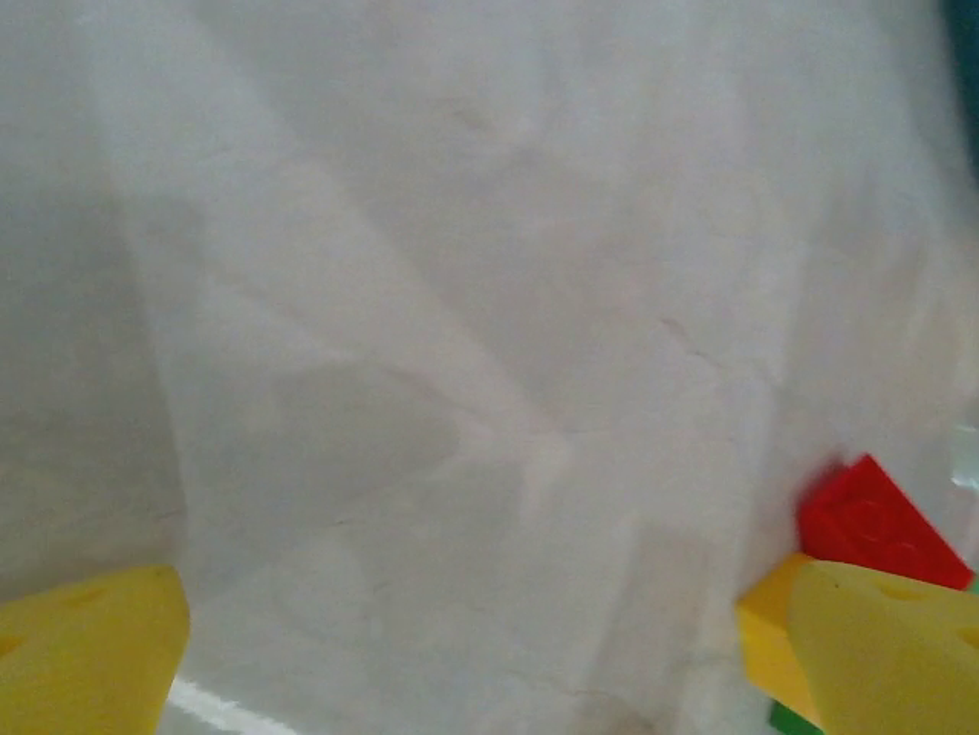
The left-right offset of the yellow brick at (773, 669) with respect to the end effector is 8.8 cm to the right.
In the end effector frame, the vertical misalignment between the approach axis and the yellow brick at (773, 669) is 8.8 cm down.
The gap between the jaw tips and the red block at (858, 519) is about 15.1 cm.
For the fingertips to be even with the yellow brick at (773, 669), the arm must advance 5.3 cm.
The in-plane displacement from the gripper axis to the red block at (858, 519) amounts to 11.8 cm to the right and 5.2 cm down.
